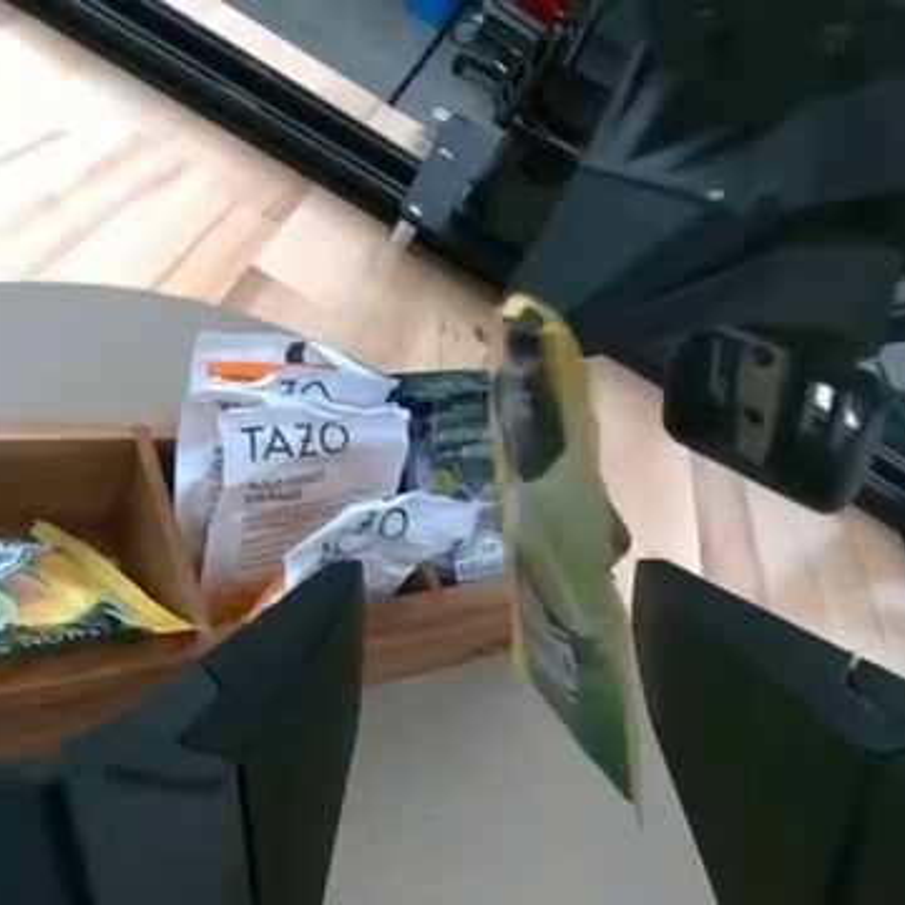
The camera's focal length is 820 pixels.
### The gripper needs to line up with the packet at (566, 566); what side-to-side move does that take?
Should be 9 mm right.

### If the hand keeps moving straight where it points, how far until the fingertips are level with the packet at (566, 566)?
I'd say 6 mm.

